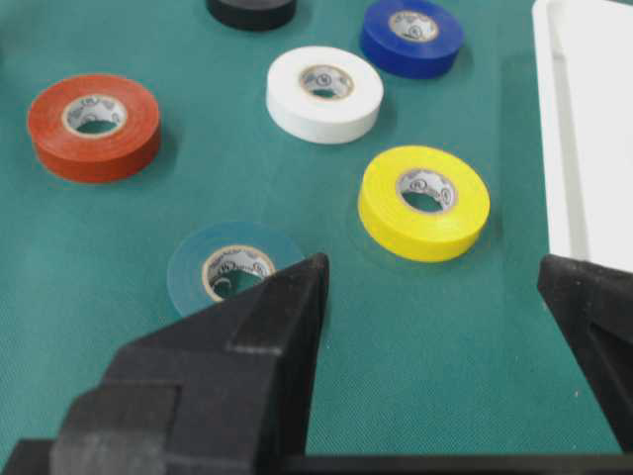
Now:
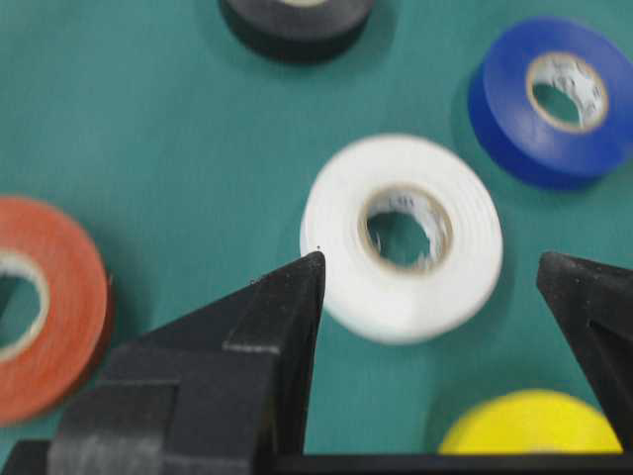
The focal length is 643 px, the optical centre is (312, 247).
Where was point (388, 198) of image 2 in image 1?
[315, 77]
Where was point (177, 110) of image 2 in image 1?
[185, 53]
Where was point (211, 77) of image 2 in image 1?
[203, 38]
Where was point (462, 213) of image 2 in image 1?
[359, 76]
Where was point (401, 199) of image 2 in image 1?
[323, 78]
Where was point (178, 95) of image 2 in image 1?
[185, 47]
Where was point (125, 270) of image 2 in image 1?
[161, 121]
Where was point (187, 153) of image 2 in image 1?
[193, 71]
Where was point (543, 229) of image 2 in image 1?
[415, 97]
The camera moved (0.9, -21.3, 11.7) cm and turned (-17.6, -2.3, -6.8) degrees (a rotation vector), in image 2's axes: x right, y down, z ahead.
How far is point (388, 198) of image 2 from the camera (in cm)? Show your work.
Same point in image 1: (315, 77)
Lens distortion: small
Without the rotation = (315, 77) rotated by (17.6, 2.3, 6.8) degrees = (379, -158)
Parallax in y = -158 - 198 = -356 px
Pixels from centre = -158 - 247 = -405 px
Depth = (focal length × move down - pixels from centre × move ahead) / parallax = (643 × (-21.3) - (-405) × 11.7) / (-356) = (-13695.9 - (-4738.5)) / (-356) = -8957.4 / (-356) = 25.2 cm
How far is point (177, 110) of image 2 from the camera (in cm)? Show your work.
Same point in image 1: (185, 53)
Lens distortion: small
Without the rotation = (185, 53) rotated by (17.6, 2.3, 6.8) degrees = (234, -206)
Parallax in y = -206 - 110 = -316 px
Pixels from centre = -206 - 247 = -453 px
Depth = (focal length × move down - pixels from centre × move ahead) / parallax = (643 × (-21.3) - (-453) × 11.7) / (-316) = (-13695.9 - (-5300.1)) / (-316) = -8395.8 / (-316) = 26.6 cm
